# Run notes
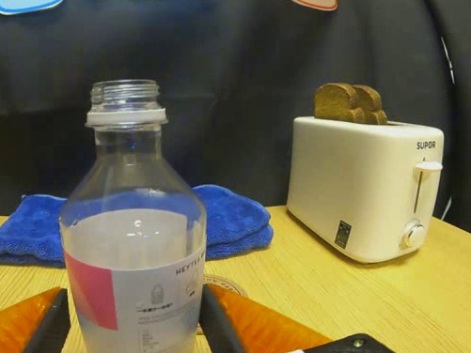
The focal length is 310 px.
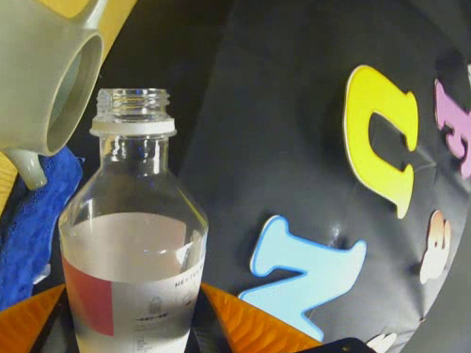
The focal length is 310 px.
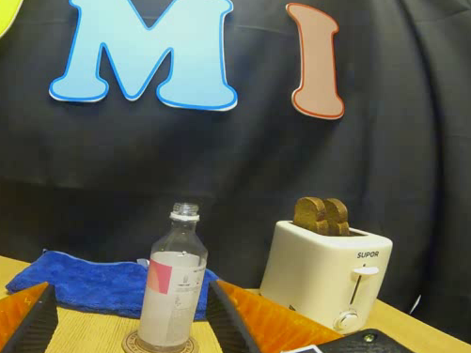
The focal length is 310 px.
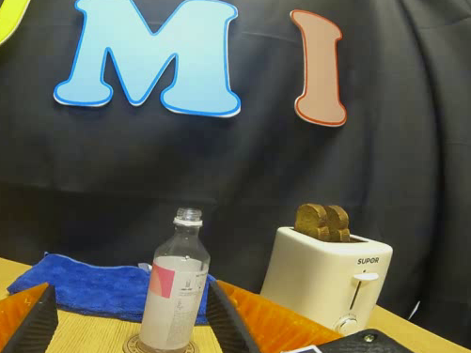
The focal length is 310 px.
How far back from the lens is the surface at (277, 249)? around 0.501 m
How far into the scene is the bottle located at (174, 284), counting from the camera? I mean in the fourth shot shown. around 0.271 m
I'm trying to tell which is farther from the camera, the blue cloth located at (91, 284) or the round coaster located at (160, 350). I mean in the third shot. the blue cloth
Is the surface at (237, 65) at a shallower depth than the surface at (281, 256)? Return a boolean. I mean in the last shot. false
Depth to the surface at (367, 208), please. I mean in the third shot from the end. around 0.595 m
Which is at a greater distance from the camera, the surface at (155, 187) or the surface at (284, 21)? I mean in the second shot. the surface at (284, 21)
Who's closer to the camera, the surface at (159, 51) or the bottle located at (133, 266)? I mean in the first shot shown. the bottle located at (133, 266)
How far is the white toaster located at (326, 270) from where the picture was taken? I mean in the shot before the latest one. around 0.346 m
